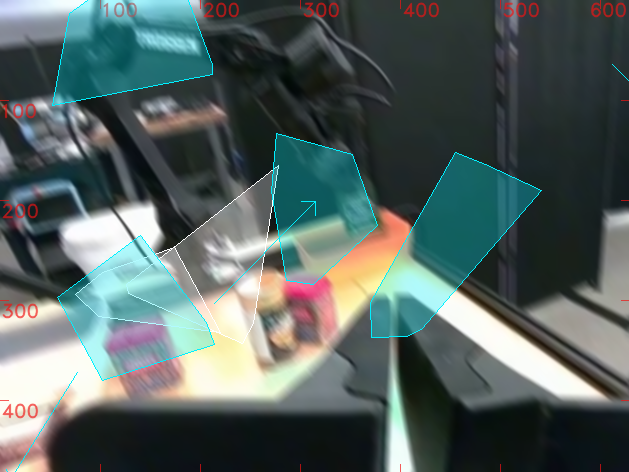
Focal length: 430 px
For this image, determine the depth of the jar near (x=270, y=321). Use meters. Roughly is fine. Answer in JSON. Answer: {"estimate_m": 0.5}
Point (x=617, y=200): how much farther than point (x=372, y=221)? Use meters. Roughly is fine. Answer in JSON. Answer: {"estimate_m": 1.7}
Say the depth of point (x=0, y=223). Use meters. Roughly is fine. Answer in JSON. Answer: {"estimate_m": 2.4}
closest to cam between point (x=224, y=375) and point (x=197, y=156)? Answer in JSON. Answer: {"estimate": "point (x=224, y=375)"}
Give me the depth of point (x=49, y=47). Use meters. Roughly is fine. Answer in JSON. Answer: {"estimate_m": 4.2}
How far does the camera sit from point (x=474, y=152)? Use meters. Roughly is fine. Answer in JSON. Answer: {"estimate_m": 1.5}
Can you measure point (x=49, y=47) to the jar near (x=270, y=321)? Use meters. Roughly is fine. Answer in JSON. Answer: {"estimate_m": 4.7}
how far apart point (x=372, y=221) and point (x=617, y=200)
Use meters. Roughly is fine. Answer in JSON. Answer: {"estimate_m": 2.4}
